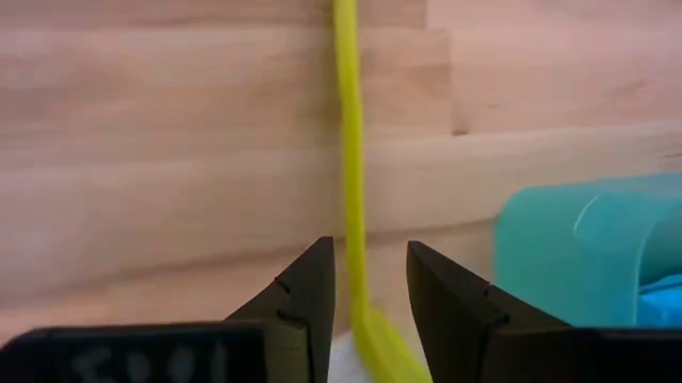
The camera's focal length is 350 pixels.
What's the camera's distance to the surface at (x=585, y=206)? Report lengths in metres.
0.139 metres

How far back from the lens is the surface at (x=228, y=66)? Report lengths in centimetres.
12.7 centimetres

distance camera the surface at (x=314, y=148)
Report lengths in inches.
5.5 inches

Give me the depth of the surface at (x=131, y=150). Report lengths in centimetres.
12.3 centimetres

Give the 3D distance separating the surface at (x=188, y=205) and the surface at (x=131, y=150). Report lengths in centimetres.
2.8 centimetres

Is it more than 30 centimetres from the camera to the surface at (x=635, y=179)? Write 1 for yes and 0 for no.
0

